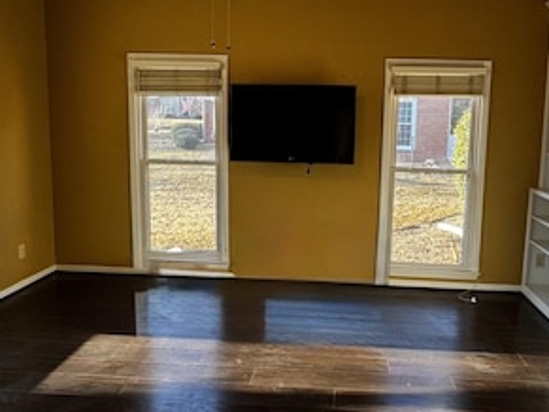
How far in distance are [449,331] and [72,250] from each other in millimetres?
3485

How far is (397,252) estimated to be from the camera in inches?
175

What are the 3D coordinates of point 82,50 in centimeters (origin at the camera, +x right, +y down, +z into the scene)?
(-168, -140, 449)

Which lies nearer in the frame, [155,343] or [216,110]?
[155,343]

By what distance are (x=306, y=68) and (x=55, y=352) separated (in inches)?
111

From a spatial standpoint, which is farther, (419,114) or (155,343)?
(419,114)

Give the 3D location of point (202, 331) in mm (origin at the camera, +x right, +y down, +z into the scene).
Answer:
(-476, 865, 3577)

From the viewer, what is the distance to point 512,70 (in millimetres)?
3929

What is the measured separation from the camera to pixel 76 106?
182 inches

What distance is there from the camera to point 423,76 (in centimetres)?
405

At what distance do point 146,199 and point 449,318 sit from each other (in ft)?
9.42

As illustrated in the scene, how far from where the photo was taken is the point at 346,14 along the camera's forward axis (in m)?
4.06

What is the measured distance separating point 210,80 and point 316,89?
0.95 meters

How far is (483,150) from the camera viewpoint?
160 inches

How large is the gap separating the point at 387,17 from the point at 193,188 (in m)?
2.29

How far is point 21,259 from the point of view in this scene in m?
4.44

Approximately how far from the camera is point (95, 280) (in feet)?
15.4

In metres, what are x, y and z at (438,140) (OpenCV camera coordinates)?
(1.46, -0.58, 4.19)

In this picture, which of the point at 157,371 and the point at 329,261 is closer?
the point at 157,371

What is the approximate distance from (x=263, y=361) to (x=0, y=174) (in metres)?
2.59

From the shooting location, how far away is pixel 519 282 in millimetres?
4237
